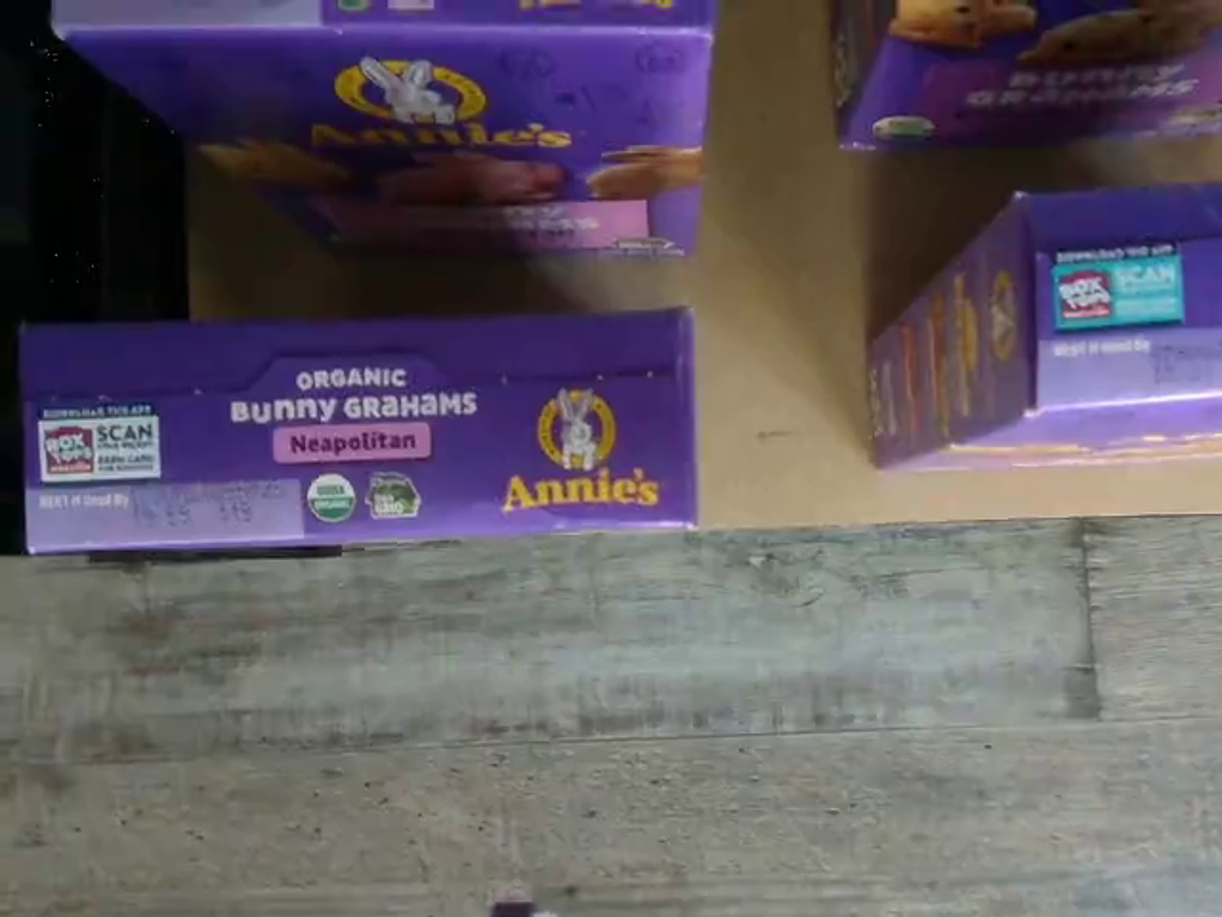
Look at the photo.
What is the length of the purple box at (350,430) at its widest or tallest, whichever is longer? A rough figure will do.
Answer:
around 134 mm
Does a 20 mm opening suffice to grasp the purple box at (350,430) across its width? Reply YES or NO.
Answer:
NO
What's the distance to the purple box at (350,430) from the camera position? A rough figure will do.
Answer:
Estimated at 231 mm.
